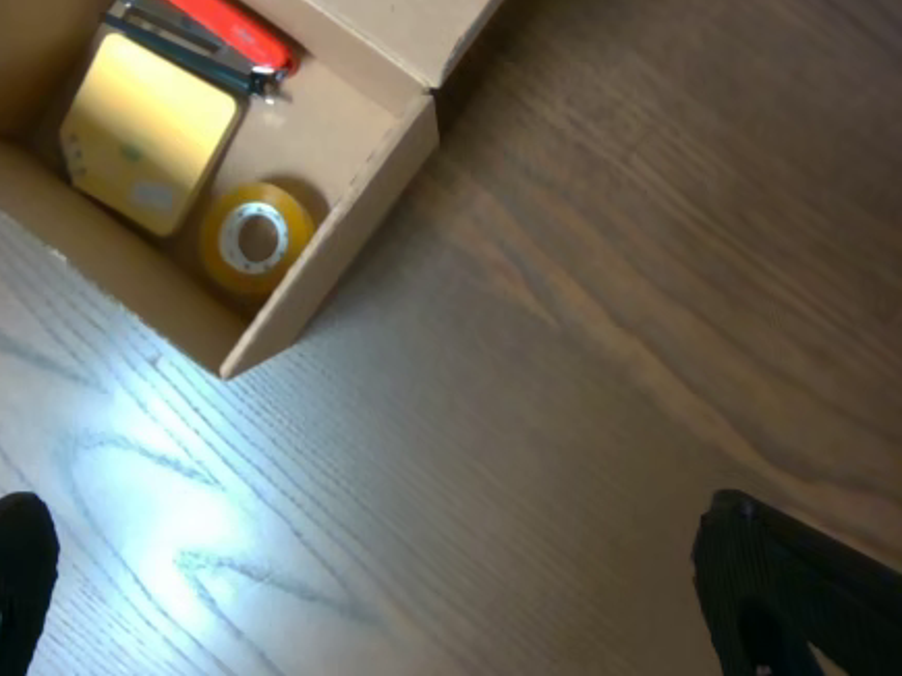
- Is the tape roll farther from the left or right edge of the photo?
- right
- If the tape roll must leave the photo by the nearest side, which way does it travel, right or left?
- left
